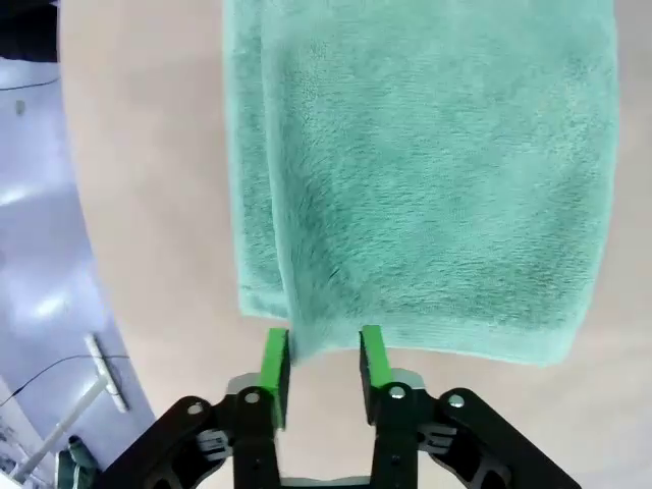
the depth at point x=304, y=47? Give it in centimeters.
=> About 14.1 centimeters.
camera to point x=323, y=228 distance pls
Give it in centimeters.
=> About 16.9 centimeters.
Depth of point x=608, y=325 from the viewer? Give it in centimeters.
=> About 16.6 centimeters.
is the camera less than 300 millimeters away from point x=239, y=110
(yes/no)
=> Yes.
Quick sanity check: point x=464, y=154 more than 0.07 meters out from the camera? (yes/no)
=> Yes.
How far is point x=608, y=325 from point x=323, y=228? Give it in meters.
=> About 0.173 meters.
